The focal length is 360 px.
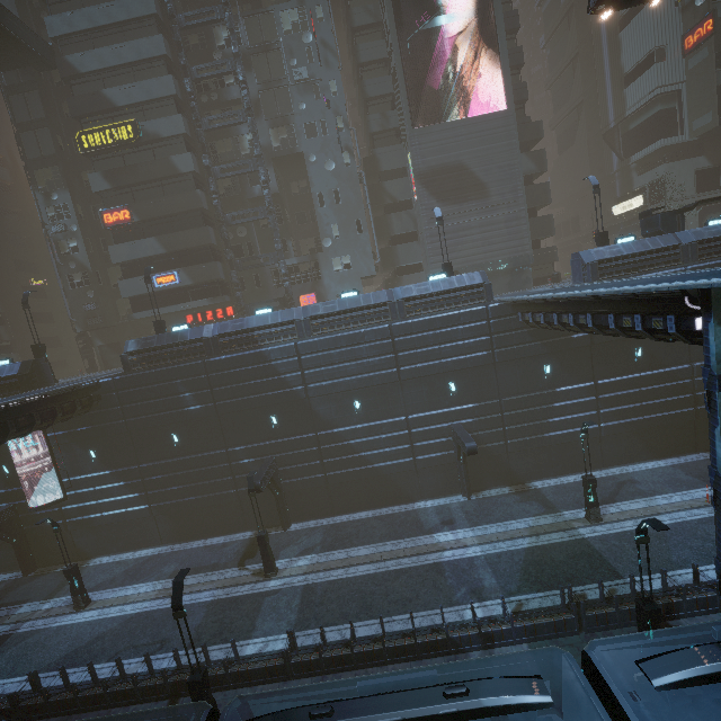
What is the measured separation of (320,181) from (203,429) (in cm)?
2392

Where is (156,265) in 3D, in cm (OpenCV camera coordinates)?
(-1799, -838, 3172)

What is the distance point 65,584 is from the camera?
2250cm

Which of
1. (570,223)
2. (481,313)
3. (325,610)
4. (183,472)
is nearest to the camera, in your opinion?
(325,610)

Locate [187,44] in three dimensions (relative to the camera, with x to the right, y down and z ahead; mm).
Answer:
(-15230, -27831, 31750)

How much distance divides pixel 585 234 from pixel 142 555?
65610 mm

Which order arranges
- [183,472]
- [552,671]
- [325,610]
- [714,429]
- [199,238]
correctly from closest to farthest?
[714,429]
[552,671]
[325,610]
[183,472]
[199,238]

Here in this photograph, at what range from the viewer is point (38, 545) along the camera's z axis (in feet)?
81.6

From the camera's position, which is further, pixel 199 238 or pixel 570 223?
pixel 570 223

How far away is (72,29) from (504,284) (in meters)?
41.3

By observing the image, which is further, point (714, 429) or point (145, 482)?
point (145, 482)

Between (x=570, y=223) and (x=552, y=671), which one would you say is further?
(x=570, y=223)

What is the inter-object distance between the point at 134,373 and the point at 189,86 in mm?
24685

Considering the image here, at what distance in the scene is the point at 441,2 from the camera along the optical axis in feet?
138

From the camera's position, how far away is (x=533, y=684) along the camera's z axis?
7.27 m

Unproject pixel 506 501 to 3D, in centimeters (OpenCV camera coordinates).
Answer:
(895, 867, 2211)

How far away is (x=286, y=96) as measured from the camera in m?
32.2

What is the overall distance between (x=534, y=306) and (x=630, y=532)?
1205cm

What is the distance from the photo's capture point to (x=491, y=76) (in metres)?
33.5

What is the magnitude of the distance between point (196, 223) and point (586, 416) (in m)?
33.5

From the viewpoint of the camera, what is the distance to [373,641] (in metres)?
14.6

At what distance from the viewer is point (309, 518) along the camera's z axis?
79.9ft

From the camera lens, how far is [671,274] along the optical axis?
14.9 meters
